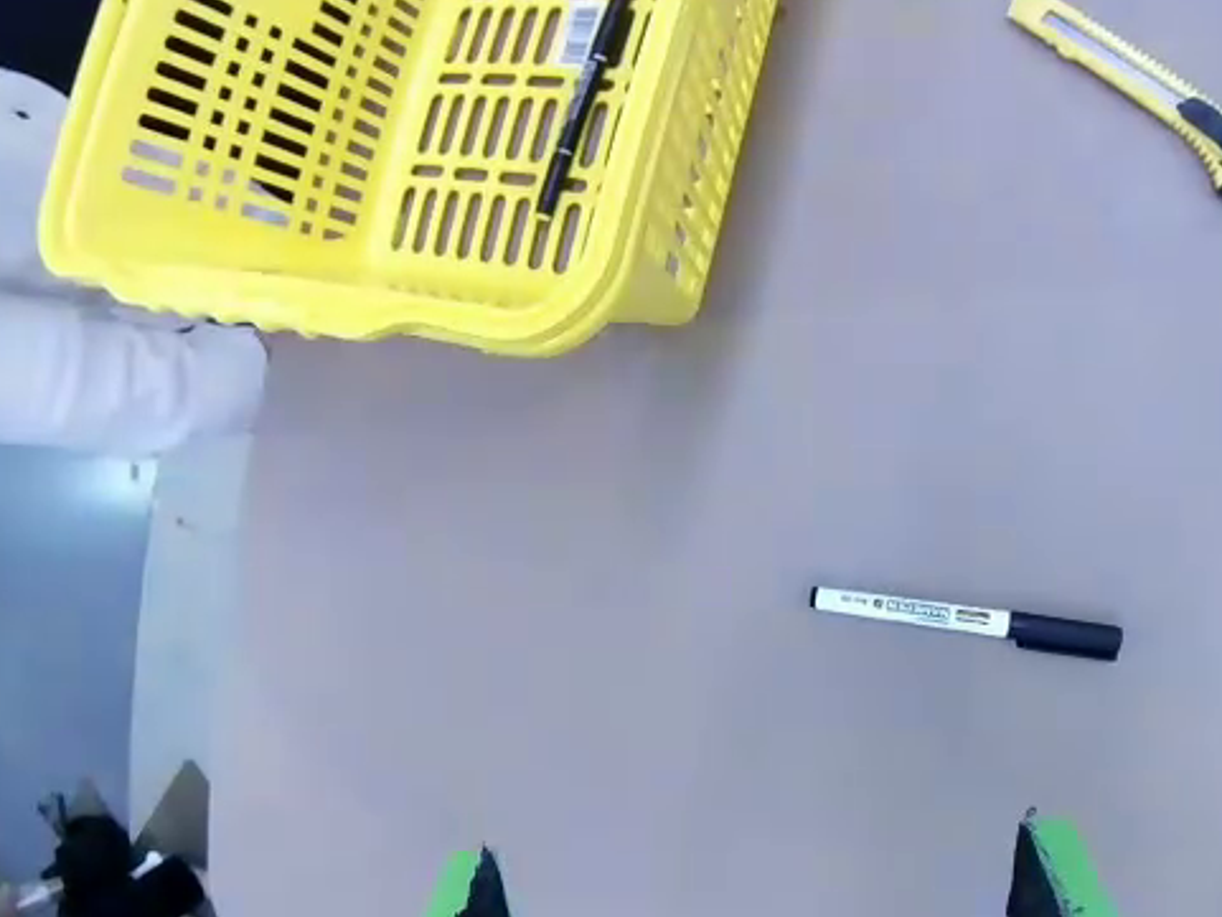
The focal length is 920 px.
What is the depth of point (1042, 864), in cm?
12.4
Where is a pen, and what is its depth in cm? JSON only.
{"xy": [1032, 631], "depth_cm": 38.0}
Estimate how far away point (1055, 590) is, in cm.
38.5
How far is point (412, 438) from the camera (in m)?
0.451
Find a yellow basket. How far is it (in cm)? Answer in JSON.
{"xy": [306, 146], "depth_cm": 37.7}
